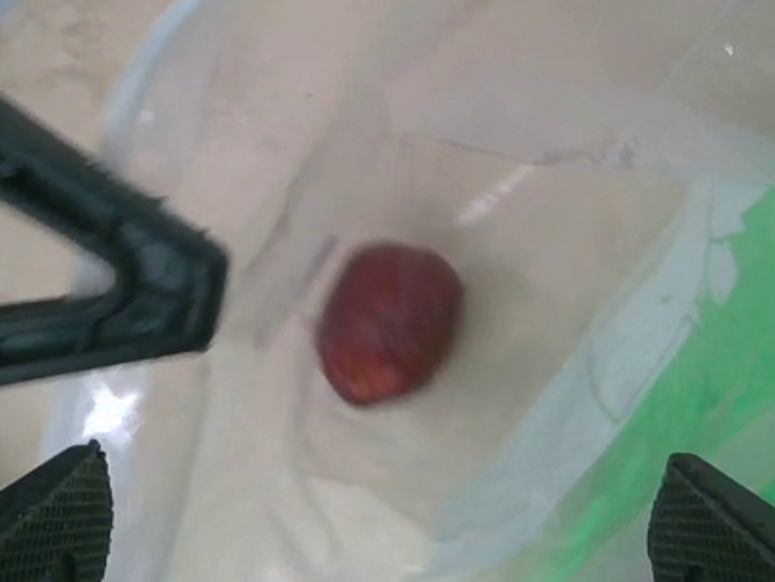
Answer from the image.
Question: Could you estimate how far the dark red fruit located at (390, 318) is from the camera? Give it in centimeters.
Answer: The dark red fruit located at (390, 318) sits about 37.7 centimeters away.

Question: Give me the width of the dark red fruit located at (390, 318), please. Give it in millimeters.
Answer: 69 millimeters

